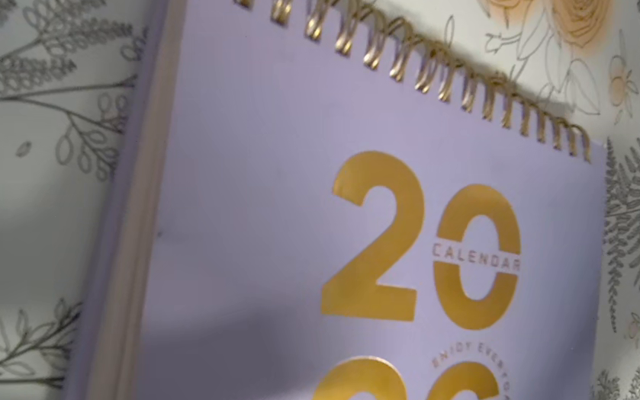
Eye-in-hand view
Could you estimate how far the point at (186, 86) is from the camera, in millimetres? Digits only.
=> 95
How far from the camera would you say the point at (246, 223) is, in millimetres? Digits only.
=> 102
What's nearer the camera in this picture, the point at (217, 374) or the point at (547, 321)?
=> point at (217, 374)
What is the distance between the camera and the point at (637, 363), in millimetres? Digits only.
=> 244
